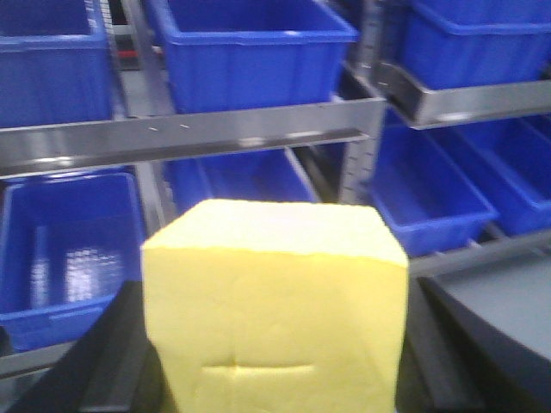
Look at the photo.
The depth gap between point (138,399) and the farther point (218,140) is 0.83 metres.
Comparing point (292,382) and point (394,169), the smaller distance from the camera belongs to point (292,382).
Going straight from point (394,169) to point (138,399) covers 1.78 metres.
The distance between the lens and point (261,236) is 0.09 metres.
The range from the camera to point (188,227) is 0.09 metres.
